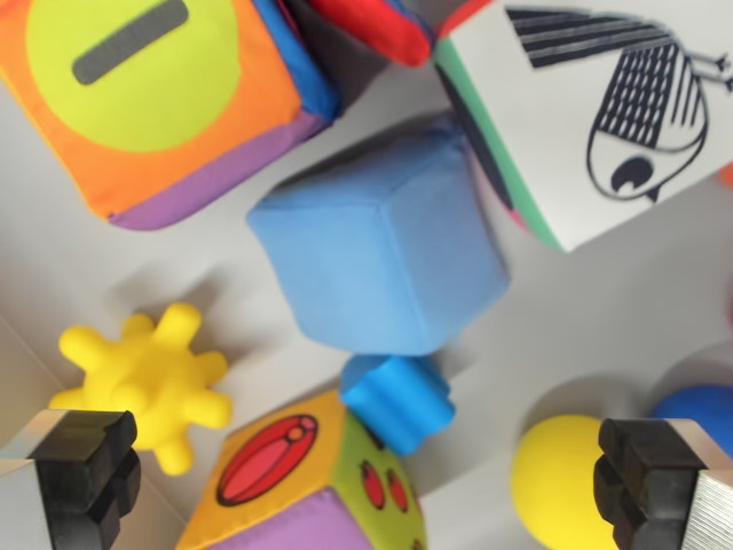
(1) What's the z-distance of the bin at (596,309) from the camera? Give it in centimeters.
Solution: I'd say 27.2 centimeters.
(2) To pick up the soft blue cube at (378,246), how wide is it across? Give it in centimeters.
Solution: My estimate is 9.3 centimeters.
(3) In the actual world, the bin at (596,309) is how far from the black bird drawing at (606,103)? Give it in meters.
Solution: 0.126 meters or so.
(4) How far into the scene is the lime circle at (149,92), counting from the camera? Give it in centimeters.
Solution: Approximately 17.4 centimeters.
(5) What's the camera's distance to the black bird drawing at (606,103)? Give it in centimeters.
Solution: Looks like 17.1 centimeters.
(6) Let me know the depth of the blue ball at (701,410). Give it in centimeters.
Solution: It's roughly 25.2 centimeters from the lens.
